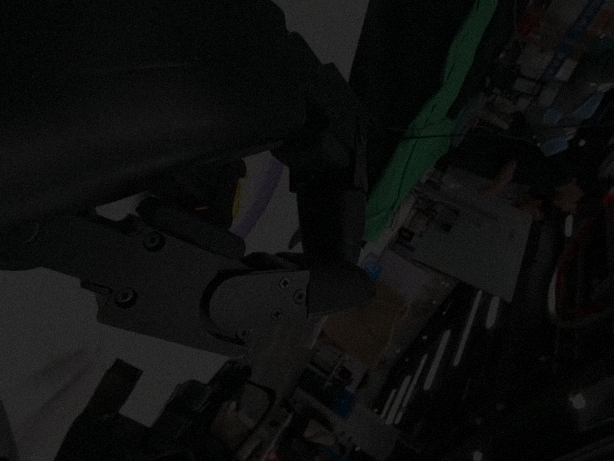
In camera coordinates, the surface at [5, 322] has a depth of 248 mm.
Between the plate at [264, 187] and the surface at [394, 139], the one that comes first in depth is the plate at [264, 187].
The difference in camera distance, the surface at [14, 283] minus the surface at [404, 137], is -505 mm.
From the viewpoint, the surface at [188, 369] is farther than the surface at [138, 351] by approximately 161 mm.
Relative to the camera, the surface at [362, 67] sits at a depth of 620 mm.
